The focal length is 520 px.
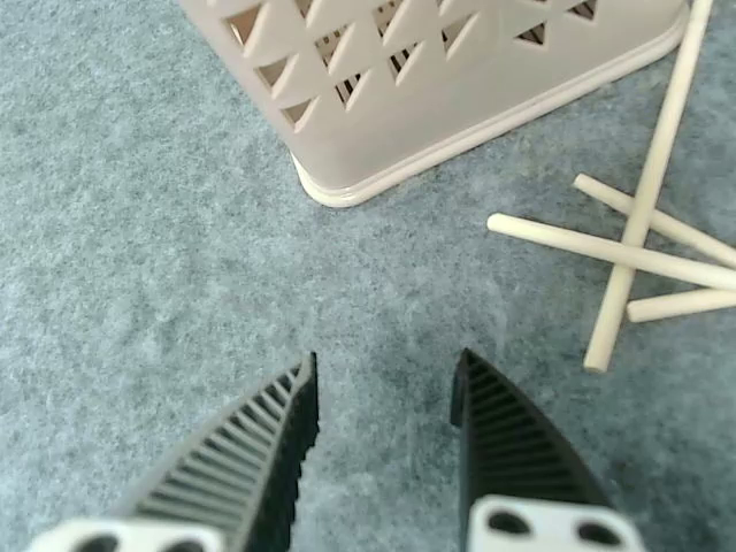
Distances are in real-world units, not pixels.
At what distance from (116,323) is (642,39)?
0.652 feet

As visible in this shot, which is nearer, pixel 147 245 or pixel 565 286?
pixel 565 286

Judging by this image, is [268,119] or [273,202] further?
[273,202]

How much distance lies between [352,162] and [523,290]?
65 millimetres

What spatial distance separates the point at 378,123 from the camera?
14.9cm

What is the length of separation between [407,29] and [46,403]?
17.4 cm

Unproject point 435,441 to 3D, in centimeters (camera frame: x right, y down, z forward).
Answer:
(1.9, 4.6, 14.6)

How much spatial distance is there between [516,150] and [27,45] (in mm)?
252

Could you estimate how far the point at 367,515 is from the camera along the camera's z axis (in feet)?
0.475

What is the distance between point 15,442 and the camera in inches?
7.31

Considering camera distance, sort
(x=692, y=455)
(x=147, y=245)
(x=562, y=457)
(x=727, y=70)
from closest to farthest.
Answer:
(x=562, y=457), (x=692, y=455), (x=727, y=70), (x=147, y=245)

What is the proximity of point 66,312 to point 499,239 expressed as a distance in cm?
16.2

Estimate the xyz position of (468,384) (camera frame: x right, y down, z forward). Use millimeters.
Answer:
(22, 23, 111)

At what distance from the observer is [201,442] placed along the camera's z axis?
0.096m

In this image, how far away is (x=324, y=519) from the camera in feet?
0.484

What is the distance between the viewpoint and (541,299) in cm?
15.1

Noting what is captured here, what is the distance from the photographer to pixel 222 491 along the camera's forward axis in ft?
0.276

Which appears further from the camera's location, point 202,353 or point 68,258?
point 68,258

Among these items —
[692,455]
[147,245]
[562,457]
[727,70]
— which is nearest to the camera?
[562,457]

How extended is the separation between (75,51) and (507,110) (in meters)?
0.211

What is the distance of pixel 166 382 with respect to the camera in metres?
0.176

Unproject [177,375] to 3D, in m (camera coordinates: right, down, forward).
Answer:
(-0.064, 0.033, 0.176)

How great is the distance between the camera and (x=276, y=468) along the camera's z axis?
3.56 inches
